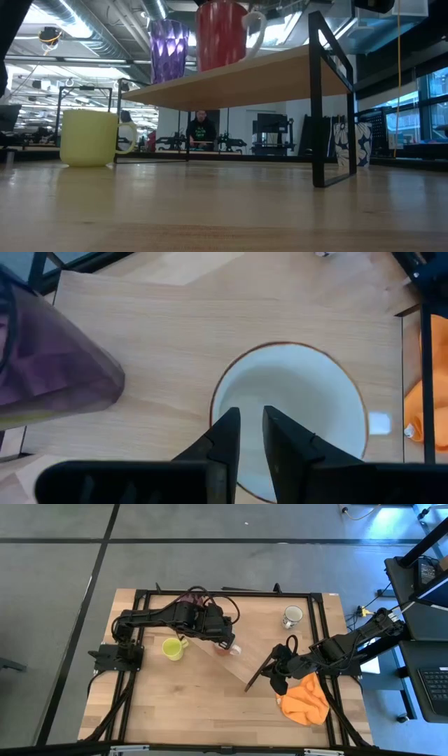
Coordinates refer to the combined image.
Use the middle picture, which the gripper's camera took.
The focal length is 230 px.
To be level with the tall purple tumbler seen at (48, 372), the gripper must still advance 0.4 in.
Pointing the fingers straight at the tall purple tumbler seen at (48, 372) calls for a shift of 3.9 in left and 0.8 in up.
